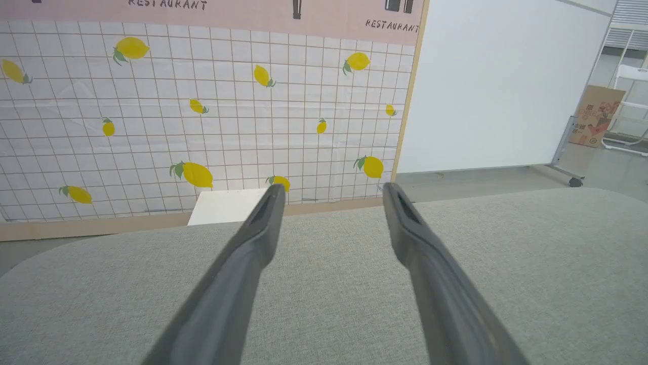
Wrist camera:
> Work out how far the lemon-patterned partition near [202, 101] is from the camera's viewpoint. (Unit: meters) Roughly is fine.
Estimated at 0.70 m.
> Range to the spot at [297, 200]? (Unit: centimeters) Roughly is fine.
Maybe 91 cm.
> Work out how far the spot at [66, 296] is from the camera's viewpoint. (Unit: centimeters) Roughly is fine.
It's about 23 cm away.
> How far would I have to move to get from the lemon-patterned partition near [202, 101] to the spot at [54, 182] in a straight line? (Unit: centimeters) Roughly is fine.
About 50 cm apart.
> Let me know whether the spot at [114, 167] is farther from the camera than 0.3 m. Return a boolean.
true
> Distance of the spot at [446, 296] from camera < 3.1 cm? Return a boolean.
false
